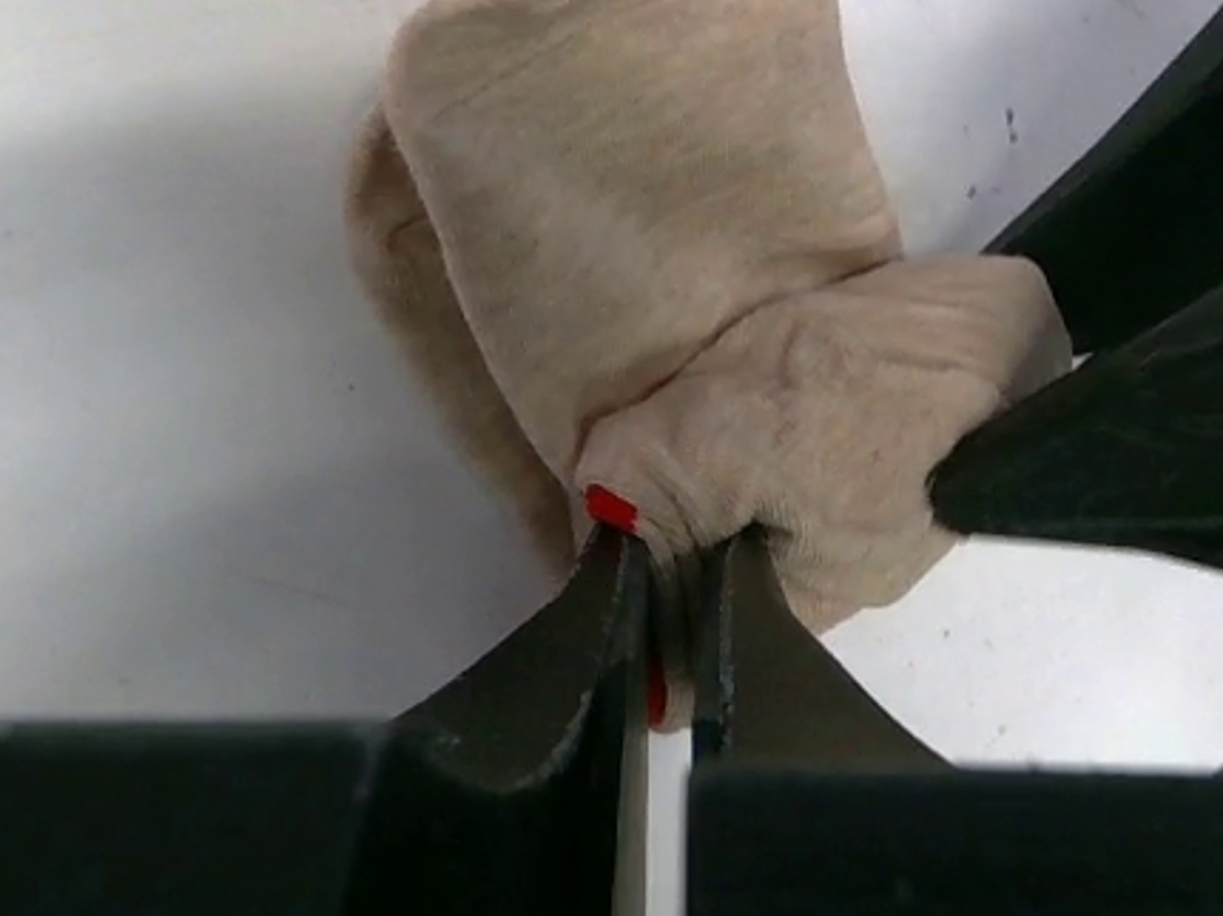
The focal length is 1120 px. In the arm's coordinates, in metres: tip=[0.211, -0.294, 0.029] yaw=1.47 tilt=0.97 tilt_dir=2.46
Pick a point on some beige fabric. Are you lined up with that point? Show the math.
Beige fabric: pixel (624, 240)
Where the gripper would land, going straight down: (612, 510)
Error right in the picture ≈ -0.006 m
Error up in the picture ≈ 0.039 m
Picture right, in the arm's axes = (cos(yaw), sin(yaw)) = (cos(1.47), sin(1.47)) = (0.101, 0.995)
Picture up, in the arm's axes = (-sin(yaw), cos(yaw)) = (-0.995, 0.101)
Move = error right · picture right + error up · picture up = -0.006 · (0.101, 0.995) + 0.039 · (-0.995, 0.101) = (-0.039, -0.002) m
Target = tip + move = (0.211, -0.294) + (-0.039, -0.002) = (0.172, -0.296) m
Length of the move = √((-0.039)² + (-0.002)²) = 0.039 m
Lined up (within 0.02 m)? 0.039 ≥ 0.02, so no
